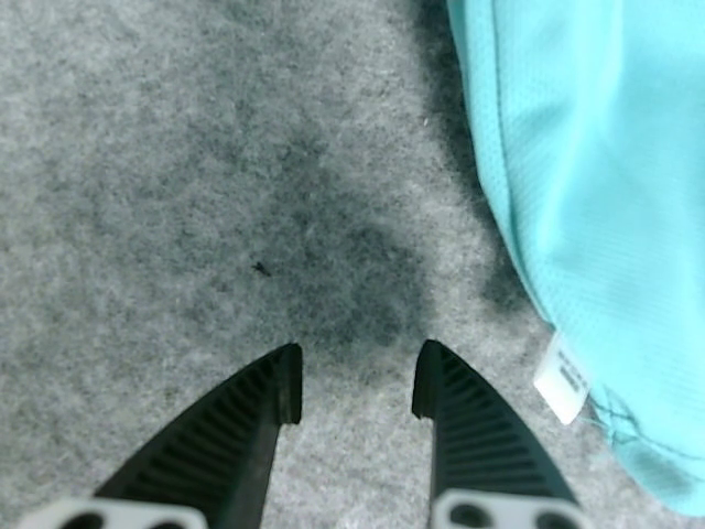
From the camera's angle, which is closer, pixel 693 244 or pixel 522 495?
pixel 522 495

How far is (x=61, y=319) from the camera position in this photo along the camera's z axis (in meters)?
0.129

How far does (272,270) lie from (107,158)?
0.052 meters

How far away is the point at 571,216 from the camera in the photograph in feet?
0.459

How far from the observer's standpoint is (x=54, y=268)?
0.129 metres

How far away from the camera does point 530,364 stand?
14.0 cm

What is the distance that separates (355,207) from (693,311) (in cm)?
9.9

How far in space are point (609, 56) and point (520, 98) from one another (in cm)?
3.4

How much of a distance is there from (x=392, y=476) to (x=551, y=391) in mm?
49

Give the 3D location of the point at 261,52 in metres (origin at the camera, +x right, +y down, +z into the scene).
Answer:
(-0.023, -0.057, 0.137)

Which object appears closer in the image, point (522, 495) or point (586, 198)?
point (522, 495)

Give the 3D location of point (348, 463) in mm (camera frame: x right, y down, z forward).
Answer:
(1, 54, 134)

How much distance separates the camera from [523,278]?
138mm

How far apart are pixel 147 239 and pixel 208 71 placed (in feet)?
0.159

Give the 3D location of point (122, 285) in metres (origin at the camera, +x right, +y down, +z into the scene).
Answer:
(-0.058, 0.007, 0.131)

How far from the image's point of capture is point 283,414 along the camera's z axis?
0.369ft

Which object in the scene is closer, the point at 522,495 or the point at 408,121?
the point at 522,495

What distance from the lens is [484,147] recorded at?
0.135 meters

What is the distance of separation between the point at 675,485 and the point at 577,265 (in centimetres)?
6.7

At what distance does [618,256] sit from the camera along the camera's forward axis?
0.460 ft

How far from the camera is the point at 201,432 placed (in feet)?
0.303
